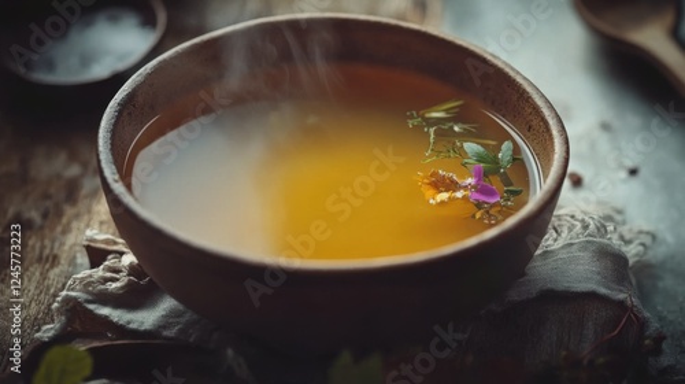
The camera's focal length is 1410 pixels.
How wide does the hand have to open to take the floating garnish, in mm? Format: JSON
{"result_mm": 35}

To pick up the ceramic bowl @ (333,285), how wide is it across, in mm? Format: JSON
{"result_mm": 142}

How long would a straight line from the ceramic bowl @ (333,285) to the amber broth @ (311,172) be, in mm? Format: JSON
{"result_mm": 84}

